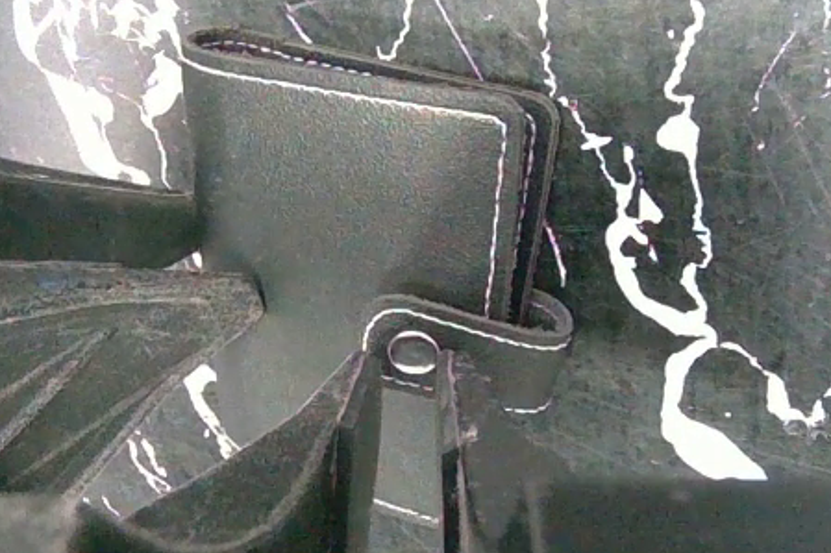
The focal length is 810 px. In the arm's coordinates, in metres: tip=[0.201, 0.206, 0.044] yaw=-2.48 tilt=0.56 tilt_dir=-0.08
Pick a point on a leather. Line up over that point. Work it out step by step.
Leather: at (371, 163)
Where the gripper would land: (417, 352)
Offset right in the image ≈ -0.013 m
Offset up in the image ≈ 0.033 m
Image right, in the arm's axes = (cos(yaw), sin(yaw)) = (cos(-2.48), sin(-2.48)) = (-0.789, -0.614)
Image up, in the arm's axes = (-sin(yaw), cos(yaw)) = (0.614, -0.789)
Move = offset right × image right + offset up × image up = -0.013 × (-0.789, -0.614) + 0.033 × (0.614, -0.789) = (0.031, -0.018) m
Target = tip + move = (0.201, 0.206) + (0.031, -0.018) = (0.232, 0.188) m
Distance to move = √(0.031² + (-0.018)²) = 0.036 m
Lined up before moving (within 0.02 m)? 0.036 ≥ 0.02, so no
